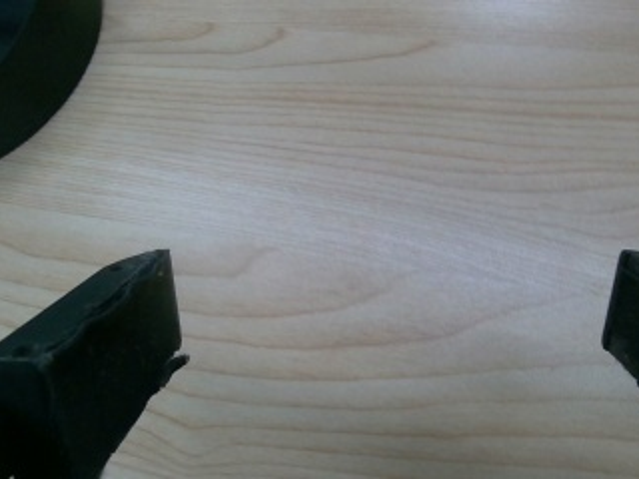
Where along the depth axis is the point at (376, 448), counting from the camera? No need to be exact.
0.14 m
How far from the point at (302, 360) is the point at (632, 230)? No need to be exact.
0.12 m
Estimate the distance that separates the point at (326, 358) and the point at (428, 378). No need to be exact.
0.04 m
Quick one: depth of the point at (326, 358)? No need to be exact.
0.15 m
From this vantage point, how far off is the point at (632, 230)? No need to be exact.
0.14 m
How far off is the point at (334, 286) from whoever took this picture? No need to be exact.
0.16 m
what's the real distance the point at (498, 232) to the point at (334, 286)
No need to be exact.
0.06 m
